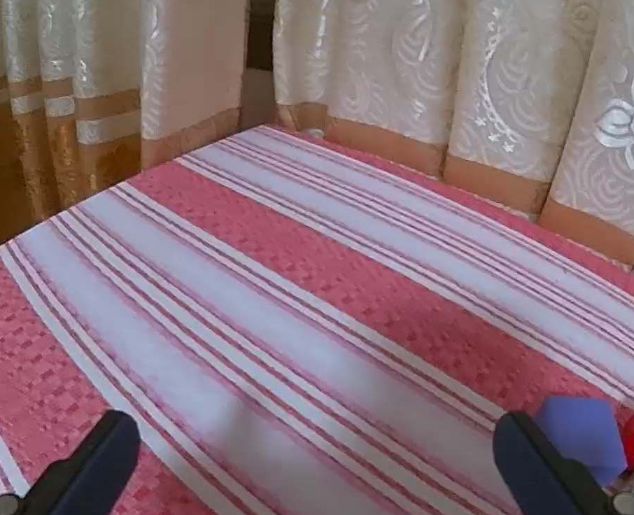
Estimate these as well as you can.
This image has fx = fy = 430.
What's the distance to the point at (x=30, y=274) from the camera position?
a) 106.6 cm b) 10.7 cm c) 49.6 cm d) 23.1 cm
Answer: d) 23.1 cm
Estimate depth: the purple block at (x=583, y=441).
a) 14.6 cm b) 7.4 cm
Answer: a) 14.6 cm
How far off is the point at (x=548, y=464) from whoever took this picture?
a) 3.8 cm b) 7.7 cm
Answer: b) 7.7 cm
Not the pixel distance, the real one: how far is the purple block at (x=583, y=441) from the point at (x=616, y=96)?
a) 24.1 cm b) 15.8 cm
Answer: a) 24.1 cm
Is the distance from the camera to the point at (x=437, y=432) smaller than the distance from the camera to the point at (x=616, y=96)?
a) Yes b) No
Answer: a) Yes
From the viewpoint of this shot, is the point at (x=492, y=485) under 36 cm away?
a) Yes b) No
Answer: a) Yes
